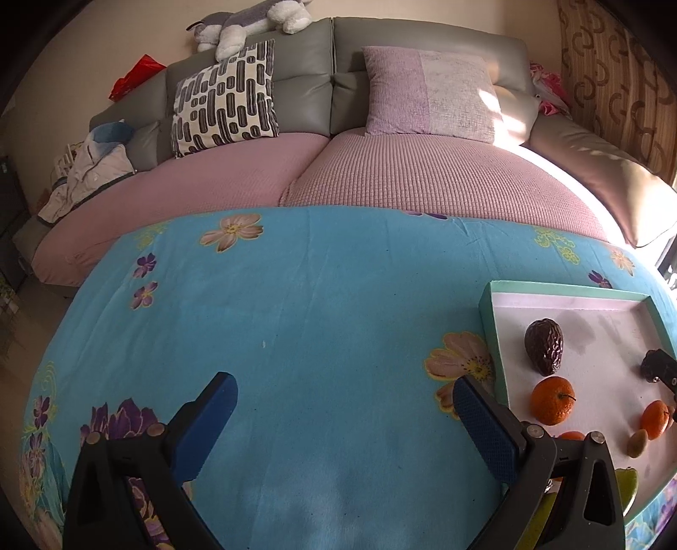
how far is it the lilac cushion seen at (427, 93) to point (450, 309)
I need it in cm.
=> roughly 62.0 centimetres
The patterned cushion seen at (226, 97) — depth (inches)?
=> roughly 21.6 inches
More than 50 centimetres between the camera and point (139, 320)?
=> no
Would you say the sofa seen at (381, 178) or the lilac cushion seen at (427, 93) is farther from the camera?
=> the lilac cushion
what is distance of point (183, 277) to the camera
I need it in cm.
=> roughly 25.6 centimetres
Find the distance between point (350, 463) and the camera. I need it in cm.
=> roughly 13.9 centimetres
